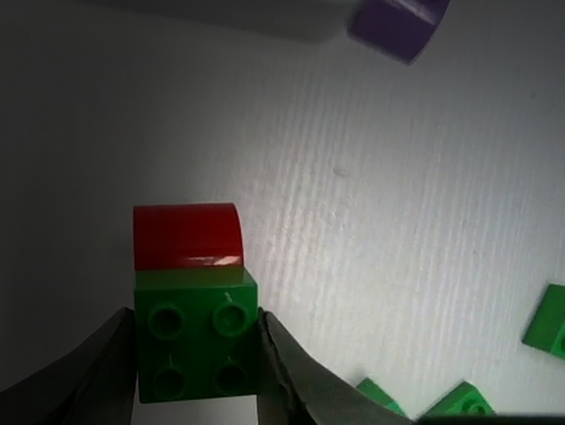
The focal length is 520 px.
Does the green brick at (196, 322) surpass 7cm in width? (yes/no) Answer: No
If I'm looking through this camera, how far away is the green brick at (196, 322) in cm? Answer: 13.3cm
